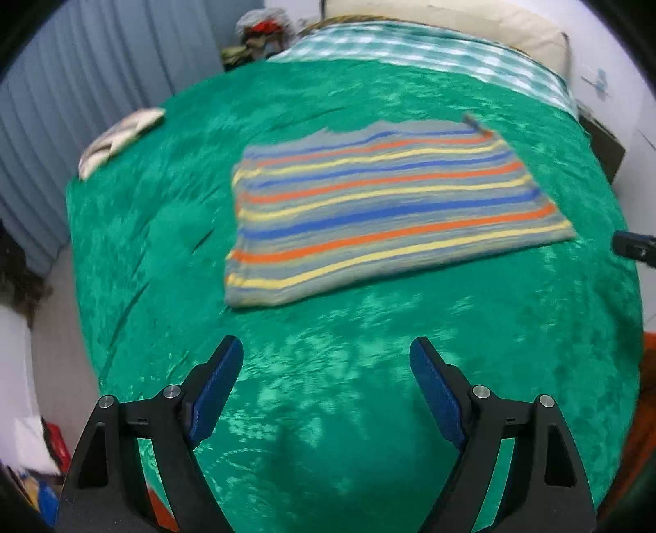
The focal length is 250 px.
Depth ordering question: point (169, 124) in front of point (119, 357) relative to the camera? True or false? false
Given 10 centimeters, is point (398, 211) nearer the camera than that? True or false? false
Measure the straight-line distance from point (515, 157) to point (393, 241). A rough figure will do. distance from point (515, 157) to point (393, 241) is roughly 26 centimeters
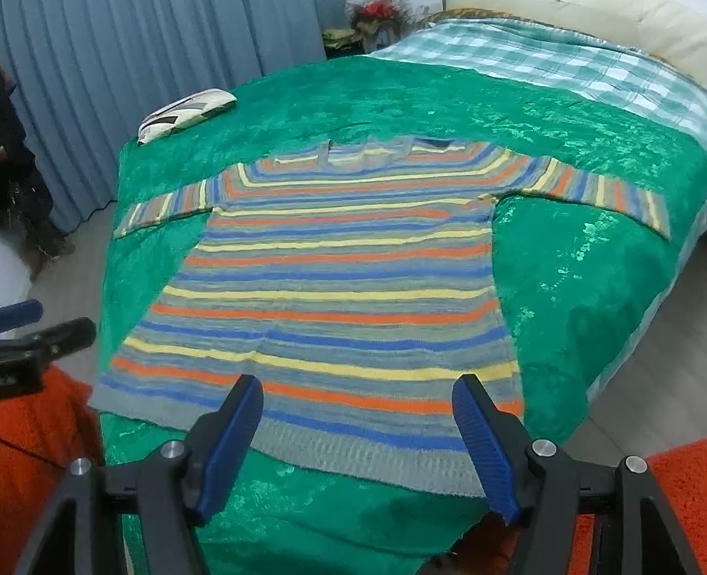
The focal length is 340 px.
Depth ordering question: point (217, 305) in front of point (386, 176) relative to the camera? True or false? true
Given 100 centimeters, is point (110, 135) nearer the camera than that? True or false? false
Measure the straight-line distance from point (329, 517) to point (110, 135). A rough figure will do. distance from point (329, 517) to point (110, 135) is roughly 255 centimeters
